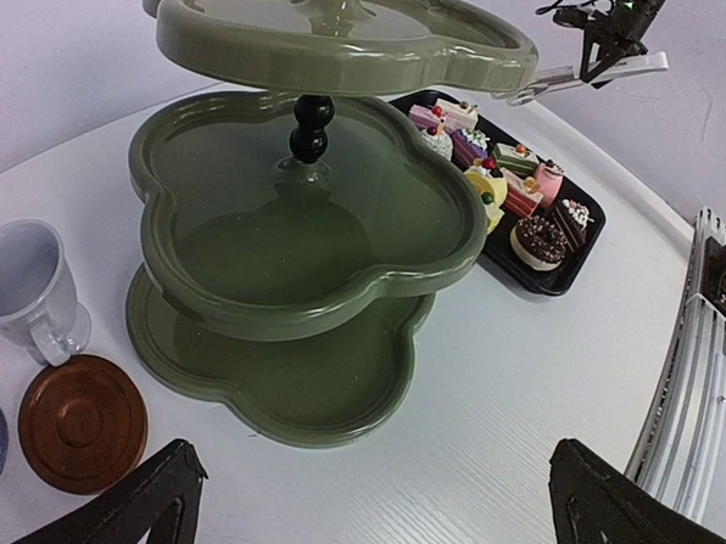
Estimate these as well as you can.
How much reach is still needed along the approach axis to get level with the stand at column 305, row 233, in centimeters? The stand at column 305, row 233: 15.5 centimeters.
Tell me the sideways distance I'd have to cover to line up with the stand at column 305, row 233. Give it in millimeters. Best guess: 42 millimeters left.
